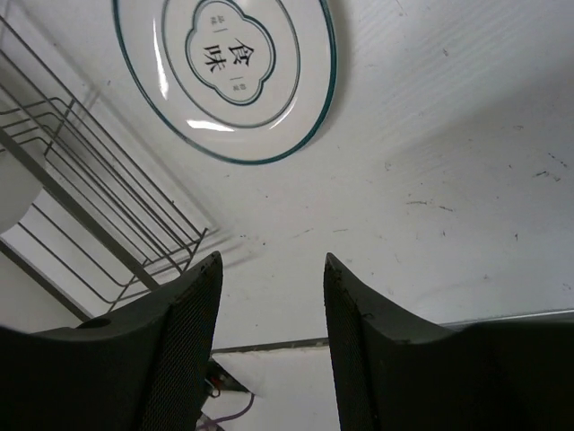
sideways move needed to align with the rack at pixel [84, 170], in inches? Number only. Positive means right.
-10

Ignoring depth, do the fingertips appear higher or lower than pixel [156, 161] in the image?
lower

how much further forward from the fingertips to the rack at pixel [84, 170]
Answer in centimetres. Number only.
26

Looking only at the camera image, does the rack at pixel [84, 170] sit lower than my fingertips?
no

